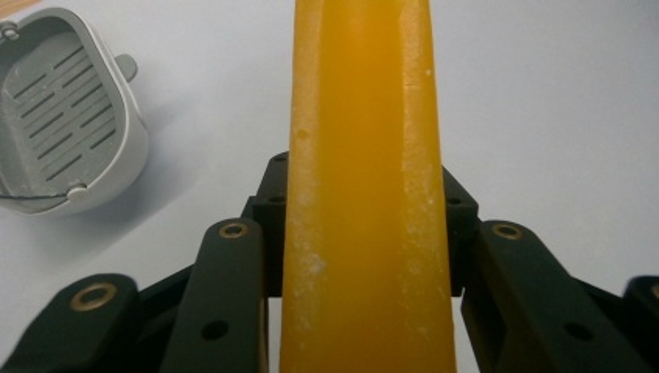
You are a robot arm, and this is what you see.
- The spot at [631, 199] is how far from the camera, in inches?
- Around 9.1 in
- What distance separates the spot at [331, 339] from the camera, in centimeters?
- Around 6.6 cm
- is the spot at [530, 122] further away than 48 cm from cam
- No
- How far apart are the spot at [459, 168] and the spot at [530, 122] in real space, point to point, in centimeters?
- Around 7.1 cm
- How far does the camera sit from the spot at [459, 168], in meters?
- Around 0.233 m
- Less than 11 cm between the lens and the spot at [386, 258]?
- Yes
